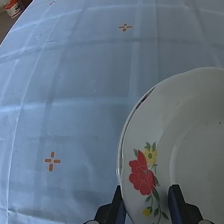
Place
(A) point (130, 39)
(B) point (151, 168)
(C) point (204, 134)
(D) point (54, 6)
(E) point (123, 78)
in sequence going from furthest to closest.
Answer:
(D) point (54, 6) > (A) point (130, 39) > (E) point (123, 78) > (C) point (204, 134) > (B) point (151, 168)

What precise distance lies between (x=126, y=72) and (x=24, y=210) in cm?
20.8

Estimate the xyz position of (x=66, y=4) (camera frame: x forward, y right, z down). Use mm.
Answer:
(350, -112, -246)

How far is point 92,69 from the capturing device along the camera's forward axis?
23.6 centimetres

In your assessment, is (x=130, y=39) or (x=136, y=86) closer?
(x=136, y=86)

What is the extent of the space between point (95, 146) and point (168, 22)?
22.5cm

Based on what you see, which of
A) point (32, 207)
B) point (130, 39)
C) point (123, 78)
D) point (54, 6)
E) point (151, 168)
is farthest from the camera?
point (54, 6)

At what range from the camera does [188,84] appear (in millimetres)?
133

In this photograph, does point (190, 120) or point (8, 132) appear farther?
point (8, 132)

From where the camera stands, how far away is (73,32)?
287mm

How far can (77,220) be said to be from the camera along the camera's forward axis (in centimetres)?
15.5

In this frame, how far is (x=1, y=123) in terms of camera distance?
9.14 inches

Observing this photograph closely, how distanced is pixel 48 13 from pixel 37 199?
36.8 cm

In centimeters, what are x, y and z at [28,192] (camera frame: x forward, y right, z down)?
(17.9, -10.2, 8.6)

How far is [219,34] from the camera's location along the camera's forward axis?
23.5 cm

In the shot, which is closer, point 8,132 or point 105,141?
point 105,141

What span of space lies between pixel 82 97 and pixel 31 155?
92 mm

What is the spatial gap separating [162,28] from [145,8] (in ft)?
0.231

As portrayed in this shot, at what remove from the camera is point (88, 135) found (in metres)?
0.194

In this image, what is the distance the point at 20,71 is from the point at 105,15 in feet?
0.563

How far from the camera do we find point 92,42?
0.262m

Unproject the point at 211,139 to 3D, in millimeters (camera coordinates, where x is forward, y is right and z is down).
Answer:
(133, 84, 22)

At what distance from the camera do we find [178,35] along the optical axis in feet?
0.792
